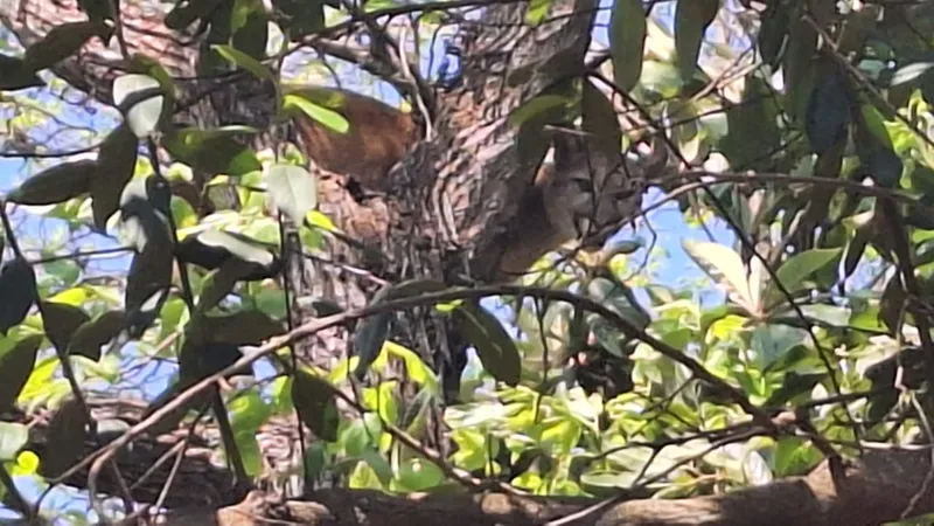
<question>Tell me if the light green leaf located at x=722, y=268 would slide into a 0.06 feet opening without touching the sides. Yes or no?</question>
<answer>No.</answer>
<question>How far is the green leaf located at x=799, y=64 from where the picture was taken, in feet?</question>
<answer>5 feet from the camera.</answer>
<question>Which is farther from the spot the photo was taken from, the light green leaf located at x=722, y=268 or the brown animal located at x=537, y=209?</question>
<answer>The brown animal lies farther out.</answer>
